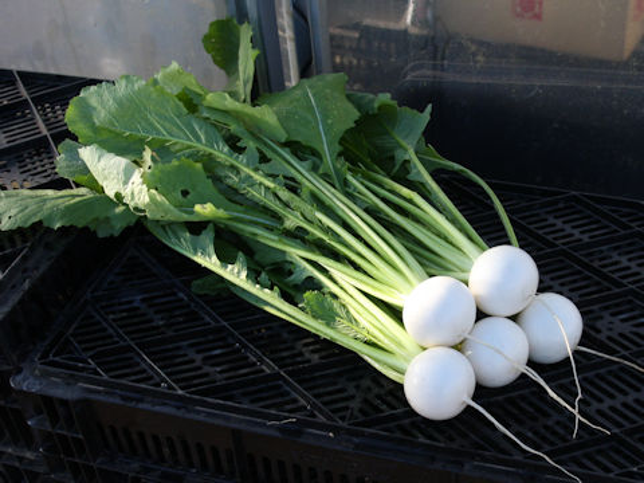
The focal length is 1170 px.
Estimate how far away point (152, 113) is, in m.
1.021
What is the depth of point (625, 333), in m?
0.957
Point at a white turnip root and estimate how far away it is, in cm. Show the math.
Position in the image: (503, 281)
Edge pixels: (483, 311), (522, 250)
Span in the image = sqrt((522 - 483)^2 + (311 - 250)^2) = 72 px
Actual span ≈ 5.6 cm
Distance = focal length * actual span / span in the image = 1170 * 5.6 / 72 = 91.0 cm
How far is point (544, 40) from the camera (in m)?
1.114
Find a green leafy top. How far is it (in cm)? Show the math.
Position in the image: (317, 117)
Edge pixels: (301, 81), (342, 185)
Span in the image = sqrt((342 - 301)^2 + (185 - 81)^2) = 112 px
Actual span ≈ 10.1 cm
Distance = focal length * actual span / span in the image = 1170 * 10.1 / 112 = 105.5 cm
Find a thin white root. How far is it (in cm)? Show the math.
Position in the image: (540, 383)
Edge pixels: (468, 334), (609, 434)
Span in the image = sqrt((609 - 468)^2 + (434 - 334)^2) = 173 px
Actual span ≈ 13.1 cm
Distance = focal length * actual span / span in the image = 1170 * 13.1 / 173 = 88.6 cm
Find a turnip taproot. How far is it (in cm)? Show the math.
Position in the image: (439, 311)
Edge pixels: (408, 332), (470, 293)
Span in the image = sqrt((470 - 408)^2 + (332 - 293)^2) = 73 px
Actual span ≈ 5.5 cm
Distance = focal length * actual span / span in the image = 1170 * 5.5 / 73 = 88.2 cm
